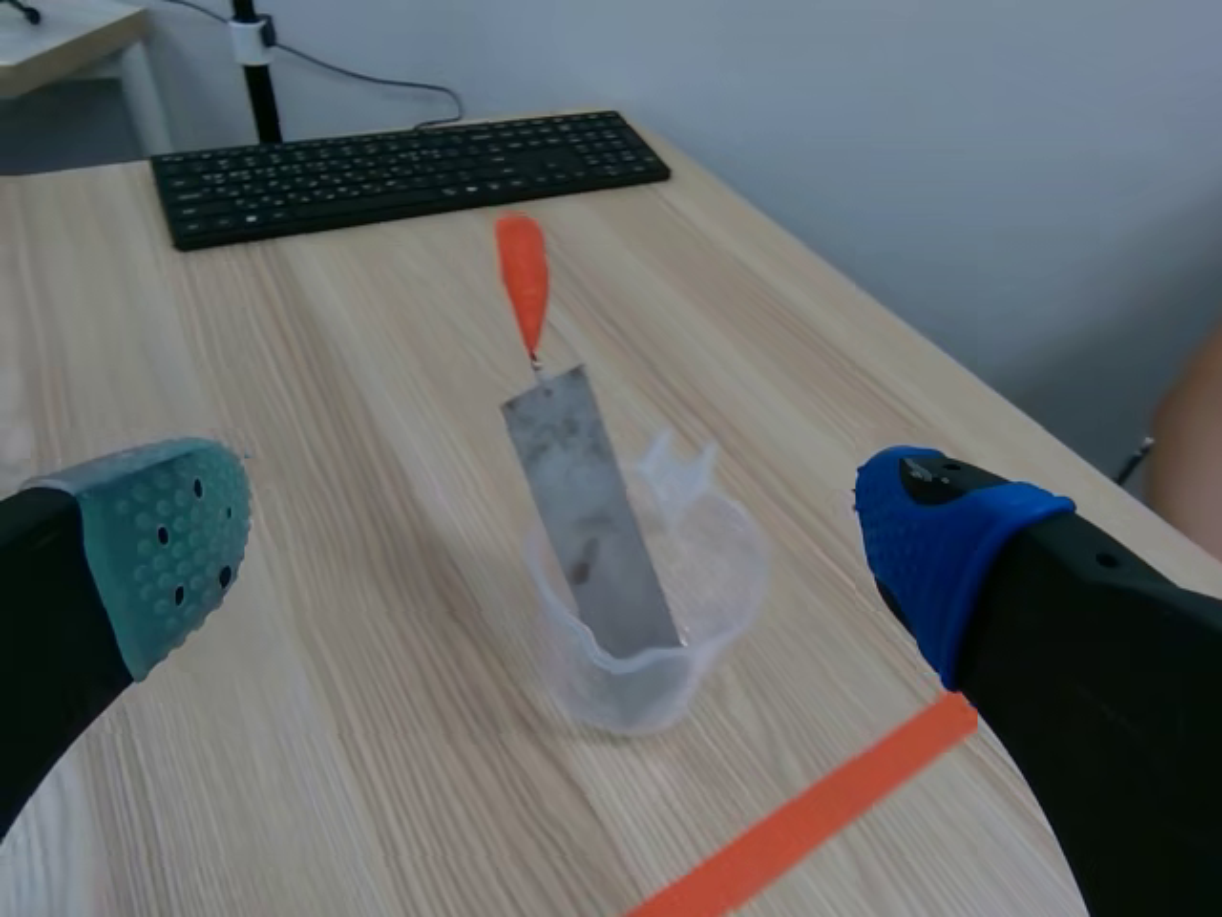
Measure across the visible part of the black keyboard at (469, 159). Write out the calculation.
Physical span: about 41.4 cm
Edge pixels: (160, 205), (638, 135)
Span in pixels = sqrt((638 - 160)^2 + (205 - 135)^2) = 483 px
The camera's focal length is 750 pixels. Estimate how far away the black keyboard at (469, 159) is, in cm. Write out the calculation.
Distance = focal length * physical span / span in pixels = 750 * 41.4 / 483 = 64.3 cm
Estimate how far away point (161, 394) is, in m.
0.43
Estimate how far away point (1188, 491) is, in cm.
66.0
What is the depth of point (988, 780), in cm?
33.3
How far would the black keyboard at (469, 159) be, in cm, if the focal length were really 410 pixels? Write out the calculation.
Distance = focal length * physical span / span in pixels = 410 * 41.4 / 483 = 35.1 cm
